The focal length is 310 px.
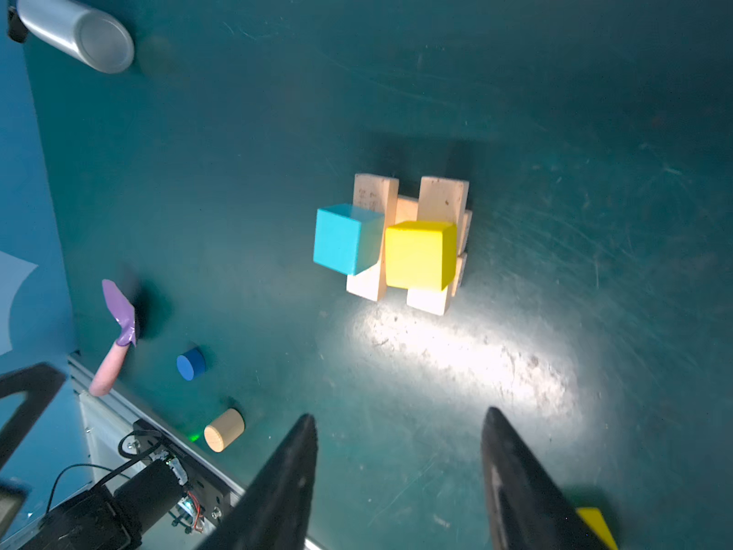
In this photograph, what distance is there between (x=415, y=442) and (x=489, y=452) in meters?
0.188

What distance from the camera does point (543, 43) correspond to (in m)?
0.147

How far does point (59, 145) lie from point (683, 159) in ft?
2.124

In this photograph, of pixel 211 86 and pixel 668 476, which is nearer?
pixel 668 476

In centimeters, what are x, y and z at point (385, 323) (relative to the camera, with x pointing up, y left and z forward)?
(-3.4, -1.7, 24.4)

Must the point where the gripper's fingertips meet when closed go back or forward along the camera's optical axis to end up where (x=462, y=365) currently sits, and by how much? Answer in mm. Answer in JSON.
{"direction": "forward", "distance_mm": 122}

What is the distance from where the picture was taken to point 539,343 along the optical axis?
0.619ft

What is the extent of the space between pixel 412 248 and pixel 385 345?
0.118 metres

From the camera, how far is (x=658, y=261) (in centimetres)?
14.7

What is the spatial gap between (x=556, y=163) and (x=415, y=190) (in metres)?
0.084

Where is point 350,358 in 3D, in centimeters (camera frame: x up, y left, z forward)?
(-6.5, 1.2, 27.2)

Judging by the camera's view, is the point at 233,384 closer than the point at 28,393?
No

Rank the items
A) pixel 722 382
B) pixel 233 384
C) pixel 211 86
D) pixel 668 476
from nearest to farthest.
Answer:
1. pixel 722 382
2. pixel 668 476
3. pixel 211 86
4. pixel 233 384

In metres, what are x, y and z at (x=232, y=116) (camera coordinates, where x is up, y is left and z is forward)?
(0.129, 0.114, 0.268)

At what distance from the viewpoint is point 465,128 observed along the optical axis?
6.96 inches

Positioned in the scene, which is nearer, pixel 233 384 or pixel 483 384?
pixel 483 384

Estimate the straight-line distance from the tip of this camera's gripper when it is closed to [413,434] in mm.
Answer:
181

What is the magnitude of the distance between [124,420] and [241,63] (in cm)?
56.4

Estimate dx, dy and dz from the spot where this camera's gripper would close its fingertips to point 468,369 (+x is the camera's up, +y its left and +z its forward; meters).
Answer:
(-0.018, -0.066, 0.121)

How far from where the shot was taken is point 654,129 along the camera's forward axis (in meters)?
0.134

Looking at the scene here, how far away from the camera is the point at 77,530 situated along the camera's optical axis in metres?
0.379

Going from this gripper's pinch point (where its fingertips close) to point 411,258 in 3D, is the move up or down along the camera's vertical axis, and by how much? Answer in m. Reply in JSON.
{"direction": "up", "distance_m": 0.052}

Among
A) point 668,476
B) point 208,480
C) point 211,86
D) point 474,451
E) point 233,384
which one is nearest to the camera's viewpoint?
point 668,476

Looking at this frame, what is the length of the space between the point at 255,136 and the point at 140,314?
0.314m

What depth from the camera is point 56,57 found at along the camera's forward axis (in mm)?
387

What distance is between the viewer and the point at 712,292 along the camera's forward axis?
140 millimetres

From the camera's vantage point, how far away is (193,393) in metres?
0.424
